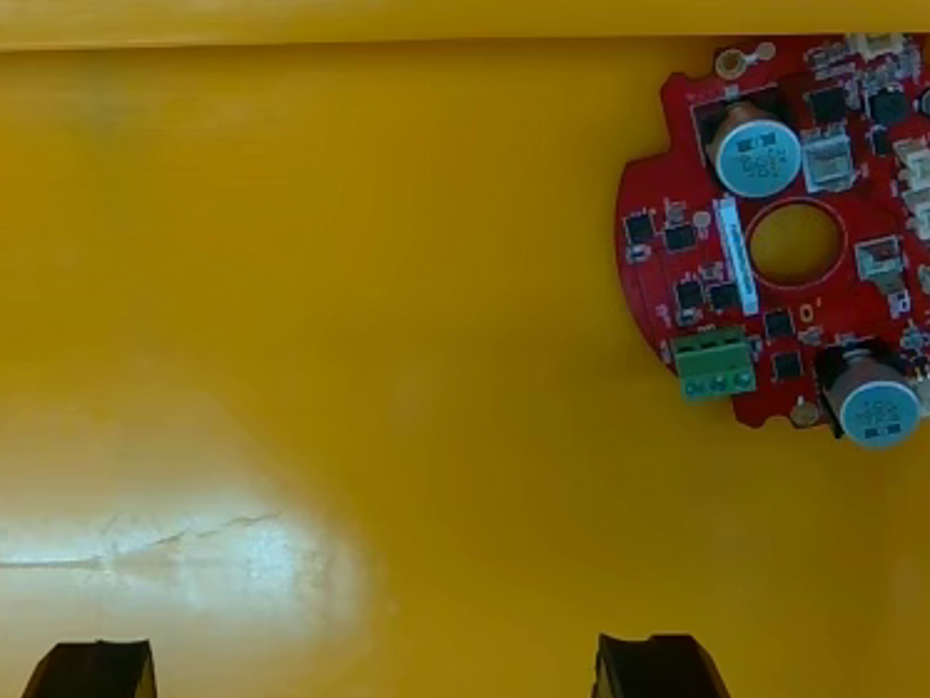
### What's the grasp width for the green terminal block? Tell me briefly.
1.6 cm, roughly.

### What's the distance from my viewpoint to the circuit board? Answer in a sentence.
The depth is 19.7 cm.

### i need the depth for the green terminal block
Answer in a sentence.
I'd say 21.3 cm.

